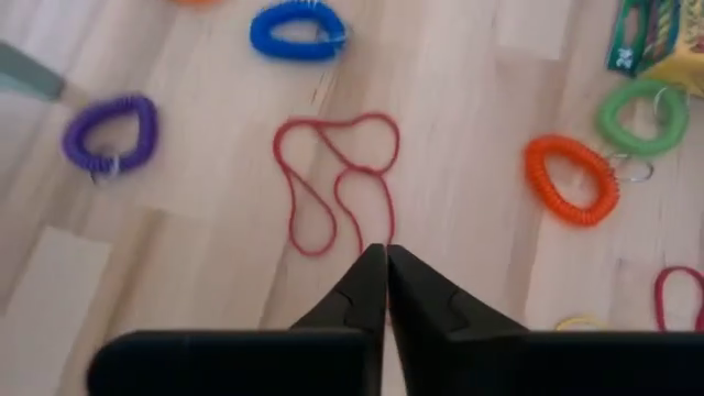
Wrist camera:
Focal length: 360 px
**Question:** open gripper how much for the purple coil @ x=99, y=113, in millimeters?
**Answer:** ~52 mm

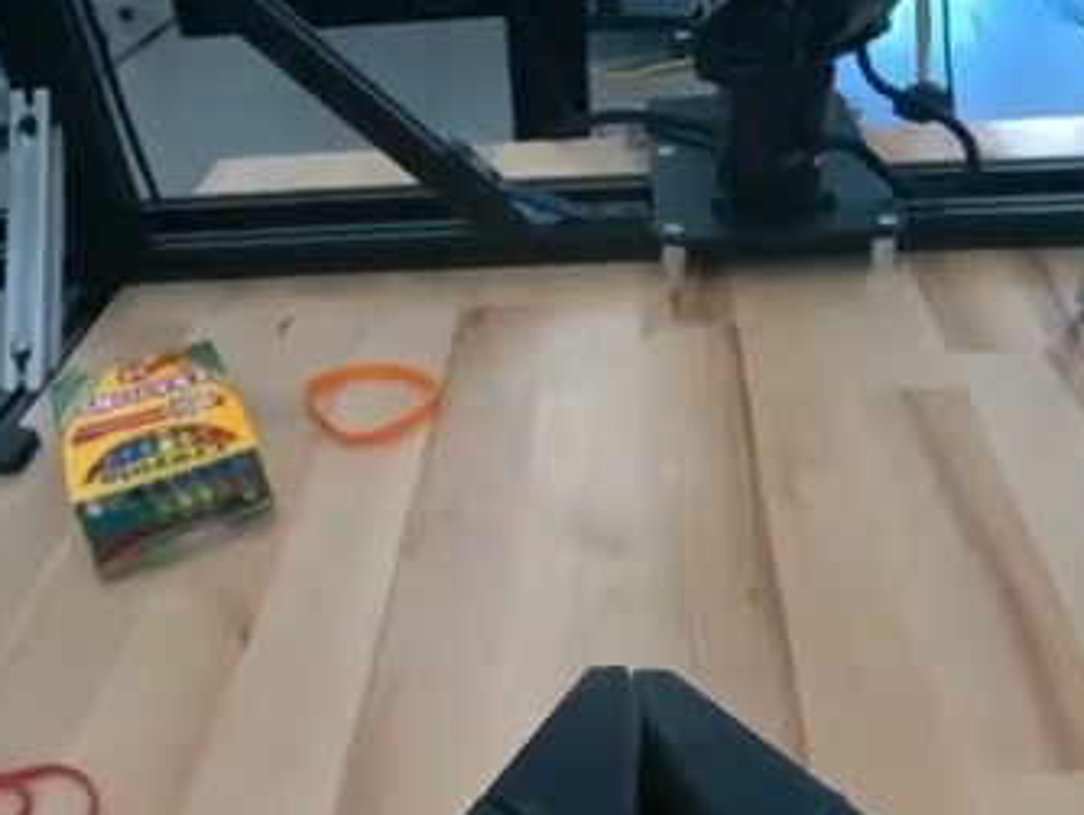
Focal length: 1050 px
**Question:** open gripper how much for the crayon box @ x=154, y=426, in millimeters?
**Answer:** ~72 mm

